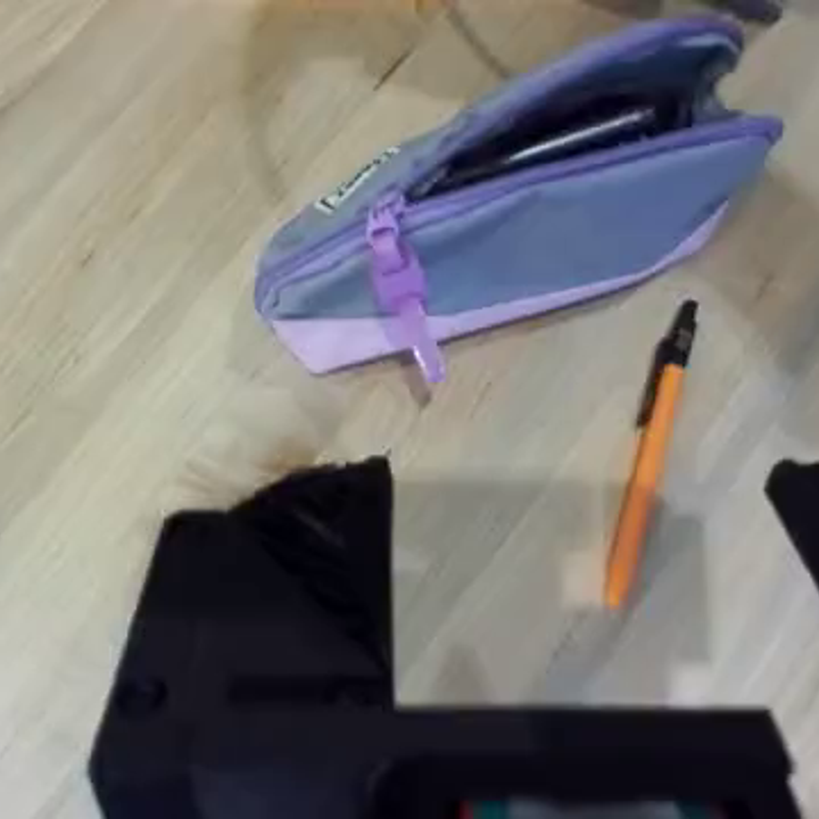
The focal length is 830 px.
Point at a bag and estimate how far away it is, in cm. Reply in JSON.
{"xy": [519, 203], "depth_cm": 30.3}
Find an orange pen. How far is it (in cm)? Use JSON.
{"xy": [651, 458], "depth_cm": 37.7}
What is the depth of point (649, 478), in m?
0.38
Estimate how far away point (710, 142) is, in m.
0.32
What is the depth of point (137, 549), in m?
0.37
